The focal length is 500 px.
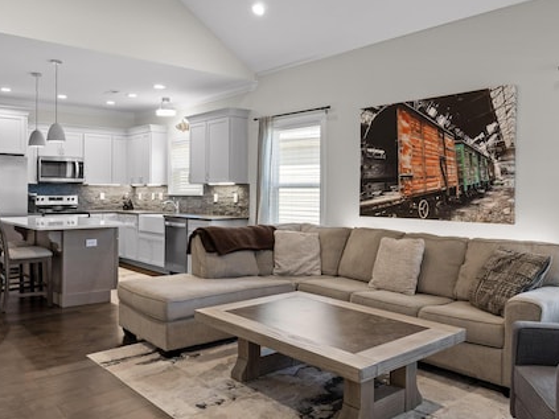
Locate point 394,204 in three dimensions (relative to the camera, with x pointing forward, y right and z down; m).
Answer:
(5.10, 1.14, -0.06)

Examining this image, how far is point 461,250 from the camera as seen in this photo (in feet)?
13.8

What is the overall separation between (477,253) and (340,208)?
181cm

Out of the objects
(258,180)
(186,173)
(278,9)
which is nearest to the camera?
(278,9)

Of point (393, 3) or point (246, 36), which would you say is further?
point (246, 36)

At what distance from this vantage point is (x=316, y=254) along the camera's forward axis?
5.02 m

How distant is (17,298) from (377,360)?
474 centimetres

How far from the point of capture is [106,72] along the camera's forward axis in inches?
233

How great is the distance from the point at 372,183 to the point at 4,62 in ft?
14.1

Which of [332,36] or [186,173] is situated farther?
[186,173]

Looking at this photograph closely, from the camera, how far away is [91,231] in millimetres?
5430

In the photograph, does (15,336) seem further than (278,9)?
No

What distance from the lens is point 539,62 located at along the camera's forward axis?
13.4ft

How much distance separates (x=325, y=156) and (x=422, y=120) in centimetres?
125

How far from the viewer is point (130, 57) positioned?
531 centimetres

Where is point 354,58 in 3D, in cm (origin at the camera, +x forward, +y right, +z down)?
(540, 80, -162)

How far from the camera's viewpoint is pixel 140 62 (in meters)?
5.53

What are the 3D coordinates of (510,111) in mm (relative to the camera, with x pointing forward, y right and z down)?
(4235, 1881, -805)

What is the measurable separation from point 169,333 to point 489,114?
3.20 meters

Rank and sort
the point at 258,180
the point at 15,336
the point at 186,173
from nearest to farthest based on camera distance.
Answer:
the point at 15,336 → the point at 258,180 → the point at 186,173

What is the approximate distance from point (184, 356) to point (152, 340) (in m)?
0.29

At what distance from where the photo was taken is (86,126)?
27.7ft

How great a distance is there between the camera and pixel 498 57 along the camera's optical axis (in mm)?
4317
